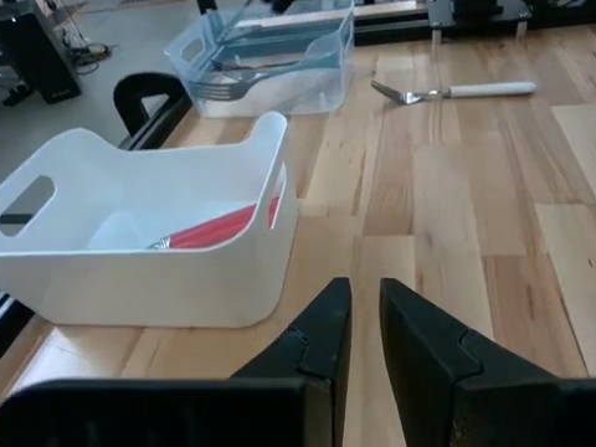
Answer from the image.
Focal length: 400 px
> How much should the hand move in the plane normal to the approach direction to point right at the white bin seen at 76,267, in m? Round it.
Move the gripper 0.15 meters to the left and 0.04 meters down.
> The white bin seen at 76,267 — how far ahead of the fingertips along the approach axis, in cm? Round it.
The white bin seen at 76,267: 10 centimeters.
